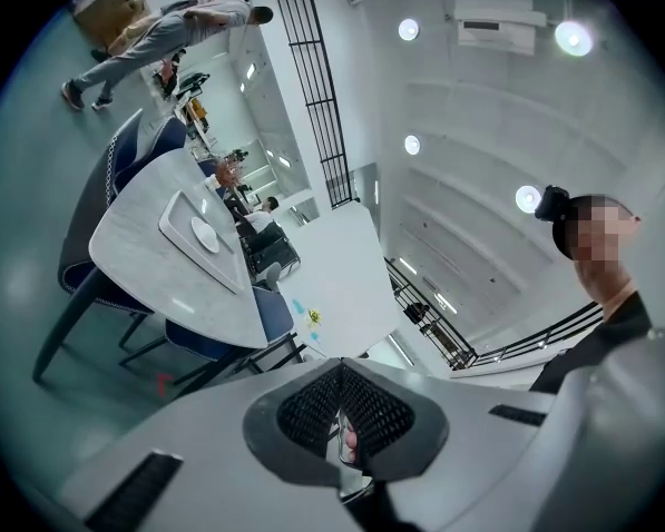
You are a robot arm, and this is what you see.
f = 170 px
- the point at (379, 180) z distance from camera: 519 centimeters
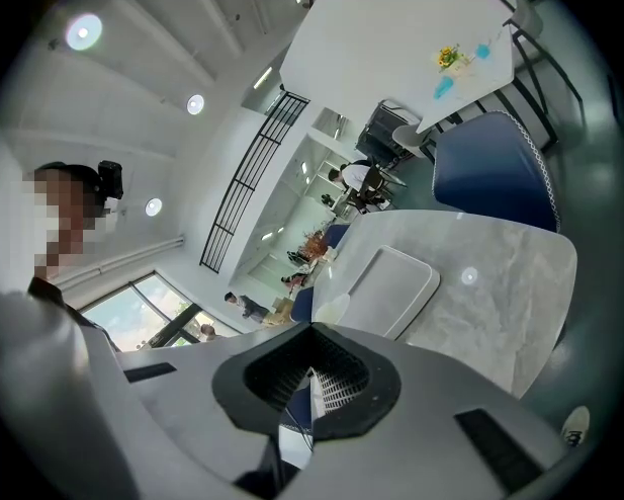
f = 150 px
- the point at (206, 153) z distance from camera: 350 centimeters
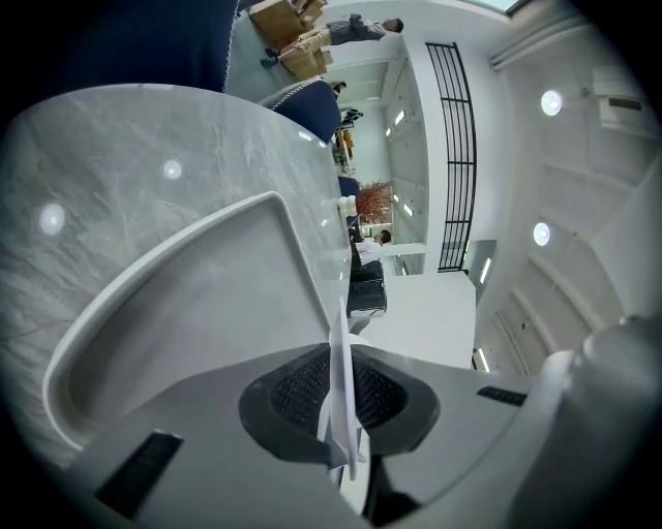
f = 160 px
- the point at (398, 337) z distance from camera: 276 centimeters
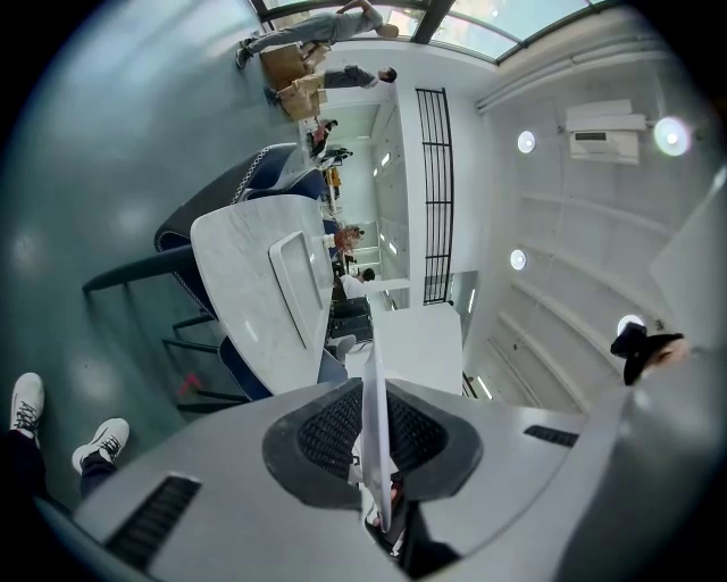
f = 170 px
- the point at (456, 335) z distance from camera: 380 centimeters
